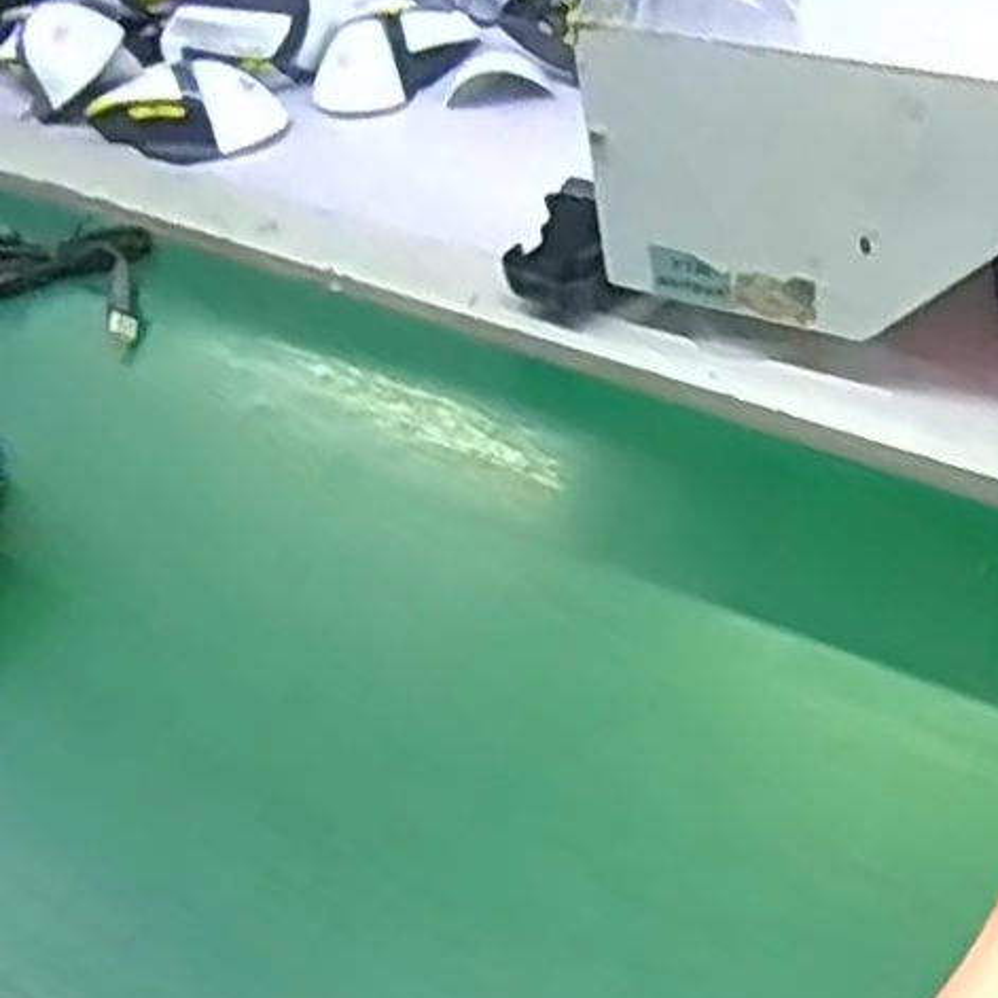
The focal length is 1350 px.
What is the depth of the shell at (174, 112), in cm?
80.2
